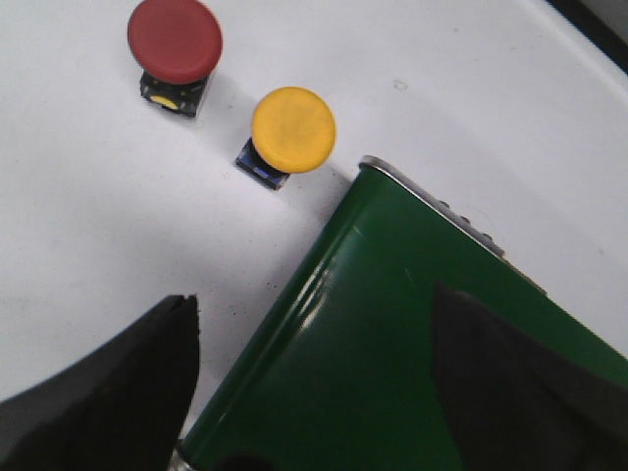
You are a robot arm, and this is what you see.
Tell me how far into the scene the spot at pixel <260, 309> sits, measured from the camera. Somewhere near 275 millimeters.
Next, the distance between the spot at pixel <349, 45> and the spot at pixel <93, 334>. Around 220 millimeters.
Which is the far one, the spot at pixel <349, 45> or the spot at pixel <93, 334>? The spot at pixel <349, 45>, I'd say.
Estimate how far from the lens the spot at pixel <362, 80> is. 297 millimeters, roughly.
what's the real distance the spot at pixel <260, 309> to the spot at pixel <568, 355> It comes to 162 millimeters.
Does the spot at pixel <512, 362> lie beyond 61 millimeters of the camera? Yes
Is the spot at pixel <568, 355> nearer to the point the photo was taken from than the spot at pixel <452, 401>? No
